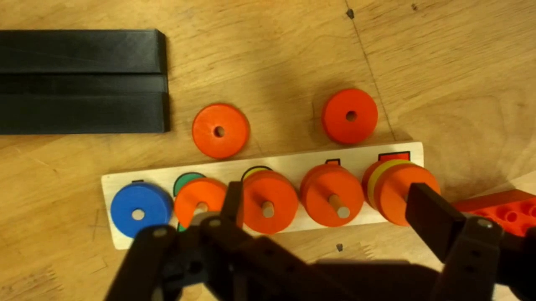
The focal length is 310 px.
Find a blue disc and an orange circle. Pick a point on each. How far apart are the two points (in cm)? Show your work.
Blue disc: pixel (138, 200), depth ≈ 19.5 cm
Orange circle: pixel (324, 184), depth ≈ 19.0 cm
Gap in the image plane ≈ 11.8 cm
Depth gap = 19.5 − 19.0 = 0.5 cm
Distance = √(gap in the image plane² + depth gap²) = √(11.8² + 0.5²) = 11.8 cm
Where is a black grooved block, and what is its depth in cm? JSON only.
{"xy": [83, 54], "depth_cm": 18.7}
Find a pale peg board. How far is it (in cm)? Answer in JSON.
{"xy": [289, 163], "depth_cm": 20.5}
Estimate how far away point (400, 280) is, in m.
0.088
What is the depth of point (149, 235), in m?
0.105
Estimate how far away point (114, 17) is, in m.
0.198
